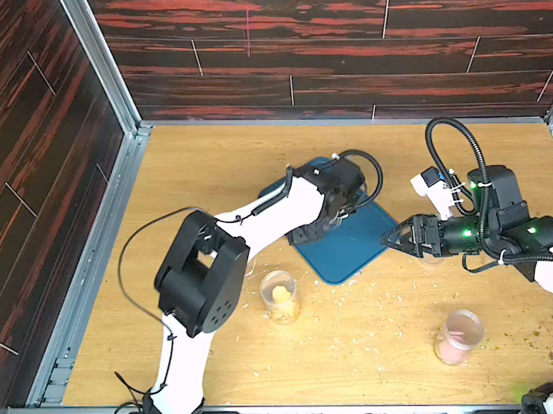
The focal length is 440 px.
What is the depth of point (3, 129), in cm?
75.8
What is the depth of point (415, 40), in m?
1.033
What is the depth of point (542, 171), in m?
1.133
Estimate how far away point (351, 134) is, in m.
1.193
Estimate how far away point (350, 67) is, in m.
1.101
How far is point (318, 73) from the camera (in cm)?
111.8
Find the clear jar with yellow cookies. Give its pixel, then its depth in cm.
(279, 290), 86.0 cm
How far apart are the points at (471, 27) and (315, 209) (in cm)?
63.0
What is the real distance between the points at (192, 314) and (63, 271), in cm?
58.4
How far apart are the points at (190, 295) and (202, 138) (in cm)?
73.8
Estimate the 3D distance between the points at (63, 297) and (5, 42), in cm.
53.4
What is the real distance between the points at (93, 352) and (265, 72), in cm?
71.3
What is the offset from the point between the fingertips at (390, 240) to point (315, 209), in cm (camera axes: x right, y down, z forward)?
-12.9, -6.5, -10.8
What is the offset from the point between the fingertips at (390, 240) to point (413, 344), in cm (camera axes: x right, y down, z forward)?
5.9, 21.6, 8.5
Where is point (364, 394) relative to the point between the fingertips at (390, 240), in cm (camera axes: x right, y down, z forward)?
-4.1, 28.6, 3.0
